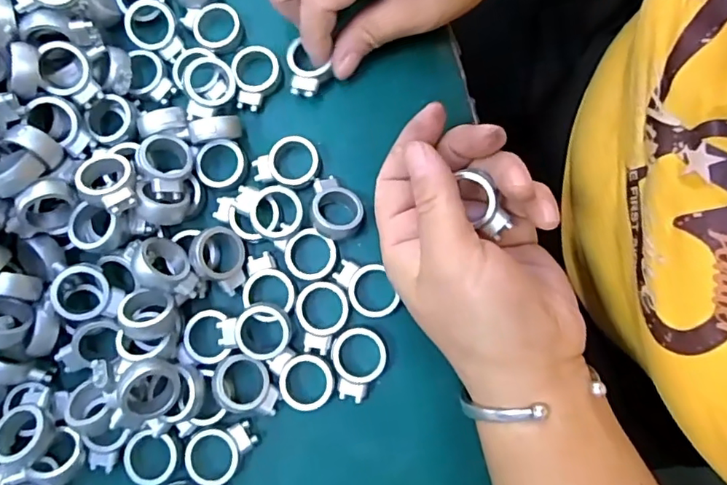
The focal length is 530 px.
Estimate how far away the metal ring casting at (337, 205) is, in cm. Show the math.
Edge pixels: (335, 178), (335, 240)
Real size ≈ 3.1 cm
Size in pixels = 240 - 178 = 62 px
Distance from the camera = focal length · real size / size in pixels = 530 · 3.1 / 62 = 26.5 cm
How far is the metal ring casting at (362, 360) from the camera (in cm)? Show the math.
Edge pixels: (358, 326), (358, 403)
Real size ≈ 3.7 cm
Size in pixels = 403 - 326 = 77 px
Distance from the camera = focal length · real size / size in pixels = 530 · 3.7 / 77 = 25.5 cm
